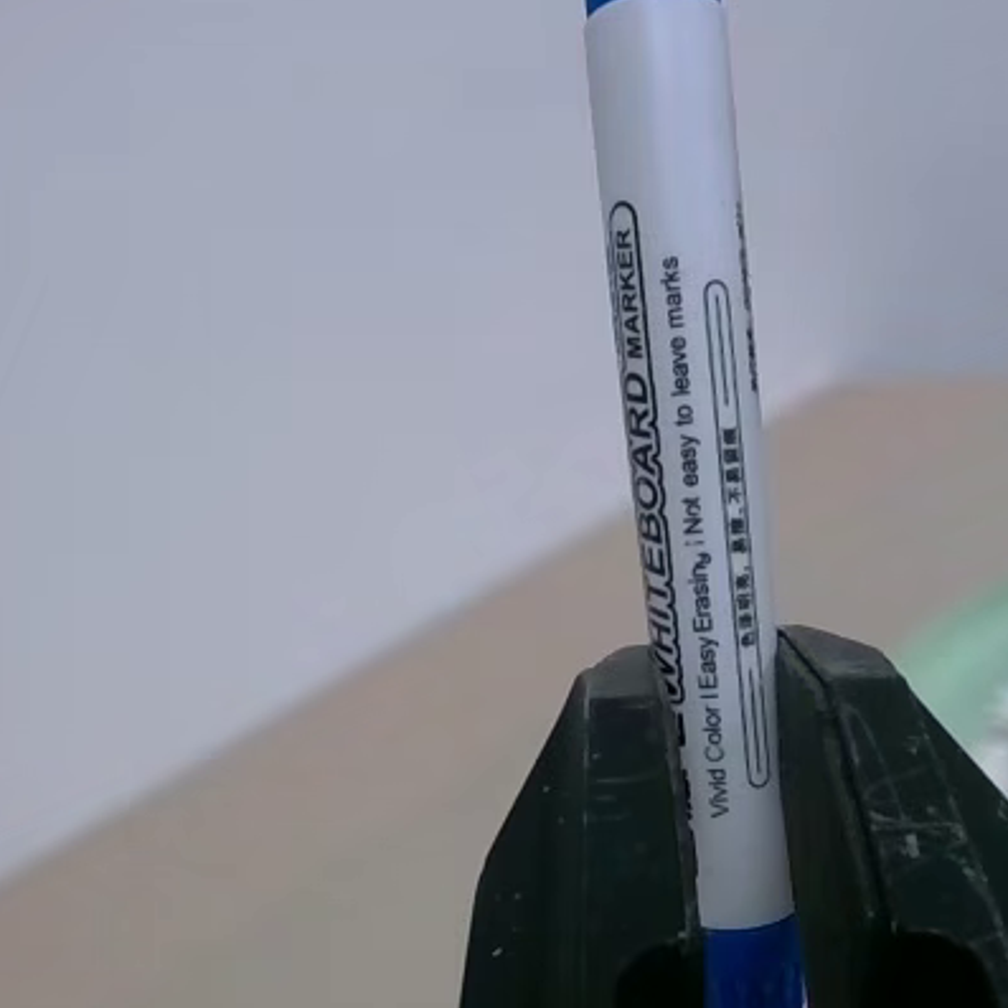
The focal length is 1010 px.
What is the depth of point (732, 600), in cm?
8.8
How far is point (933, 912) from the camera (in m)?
0.061
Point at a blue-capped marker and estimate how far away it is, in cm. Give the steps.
Position in the image: (681, 455)
Endpoints: (638, 541), (762, 530)
Size in pixels = sqrt((762 - 638)^2 + (541 - 530)^2) = 124 px
Actual size: about 1.1 cm
Distance = focal length * actual size / size in pixels = 1010 * 1.1 / 124 = 9.0 cm
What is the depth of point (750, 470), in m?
0.087
